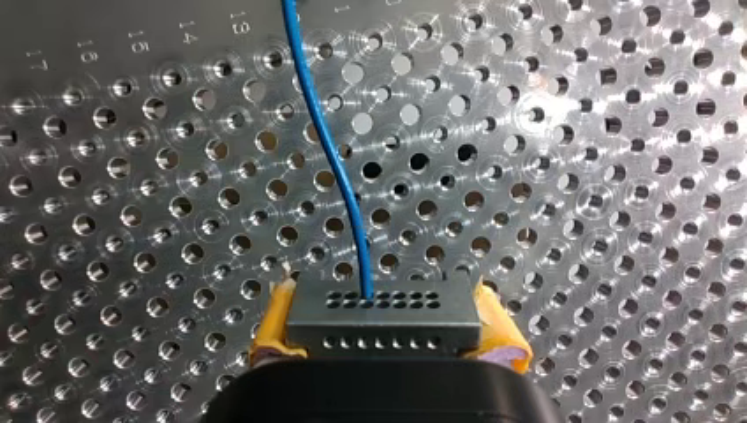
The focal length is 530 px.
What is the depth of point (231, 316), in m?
0.231
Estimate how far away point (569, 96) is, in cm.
21.6
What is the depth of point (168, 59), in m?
0.207
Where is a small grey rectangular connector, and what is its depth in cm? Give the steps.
Pixel: (418, 321)
Endpoints: (289, 317), (476, 314)
Apparent size = sqrt((476 - 289)^2 + (317 - 314)^2) = 187 px
True size: about 4.0 cm
Distance = focal length * true size / apparent size = 530 * 4.0 / 187 = 11.3 cm
